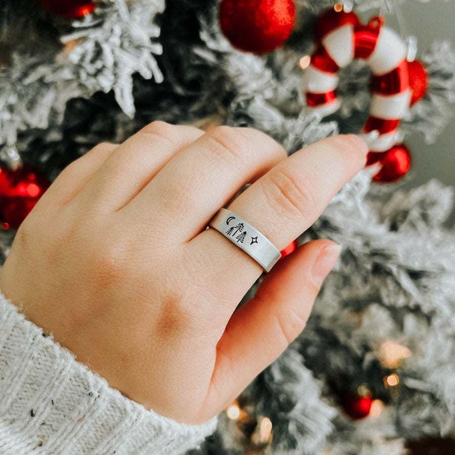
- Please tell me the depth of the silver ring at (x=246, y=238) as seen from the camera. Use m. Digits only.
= 0.126
